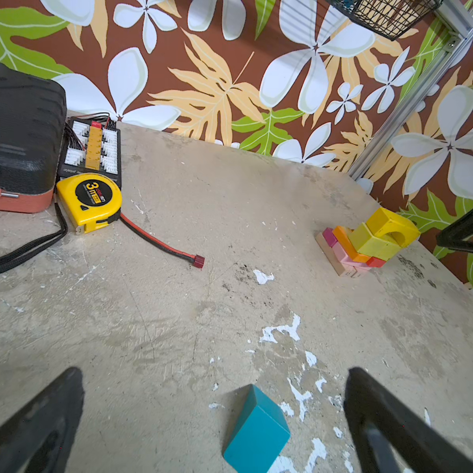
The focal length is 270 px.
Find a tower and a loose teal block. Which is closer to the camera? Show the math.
Tower: pixel (369, 241), depth ≈ 36.5 cm
Loose teal block: pixel (257, 432), depth ≈ 18.5 cm
Compare the depths: 18.5 < 36.5
Answer: loose teal block
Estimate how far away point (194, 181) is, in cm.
42.2
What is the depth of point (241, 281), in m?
0.31
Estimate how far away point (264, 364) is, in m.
0.25
